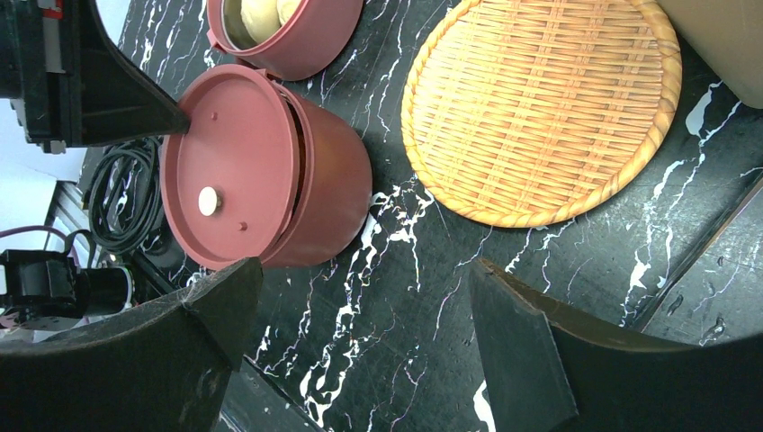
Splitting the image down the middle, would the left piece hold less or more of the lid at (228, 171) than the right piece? more
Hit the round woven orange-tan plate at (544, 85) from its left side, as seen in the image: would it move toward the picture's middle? no
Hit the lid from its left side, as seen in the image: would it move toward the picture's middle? yes
